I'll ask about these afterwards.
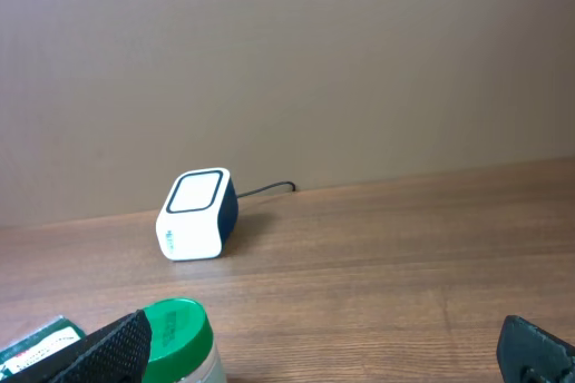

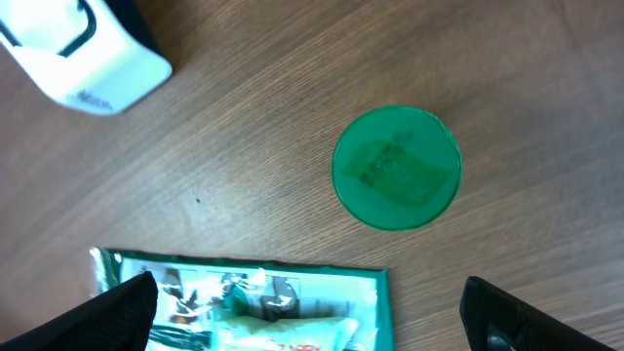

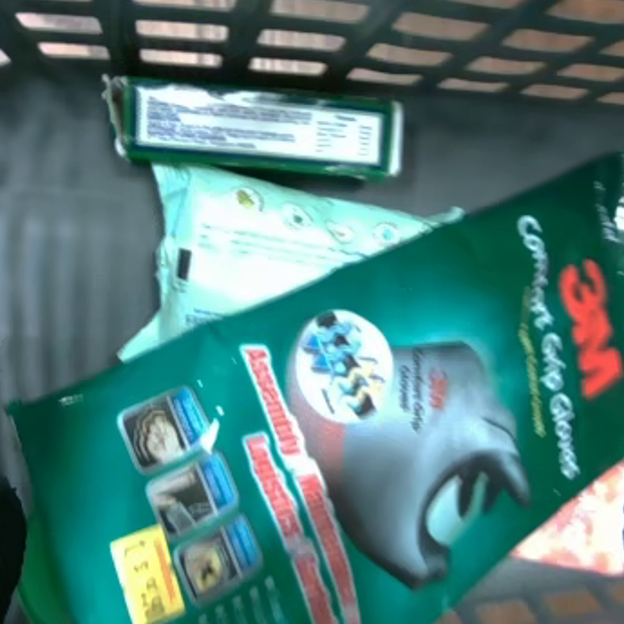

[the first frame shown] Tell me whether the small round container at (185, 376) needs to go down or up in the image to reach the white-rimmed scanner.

Up.

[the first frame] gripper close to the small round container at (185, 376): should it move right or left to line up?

Left.

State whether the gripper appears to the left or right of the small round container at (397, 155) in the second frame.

Left.

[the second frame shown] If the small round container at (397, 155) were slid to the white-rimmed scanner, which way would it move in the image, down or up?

Up.

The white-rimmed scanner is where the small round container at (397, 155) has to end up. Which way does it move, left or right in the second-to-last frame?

Left.

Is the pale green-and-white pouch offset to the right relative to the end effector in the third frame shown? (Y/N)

N.

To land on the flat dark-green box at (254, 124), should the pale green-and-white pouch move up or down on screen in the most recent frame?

Up.

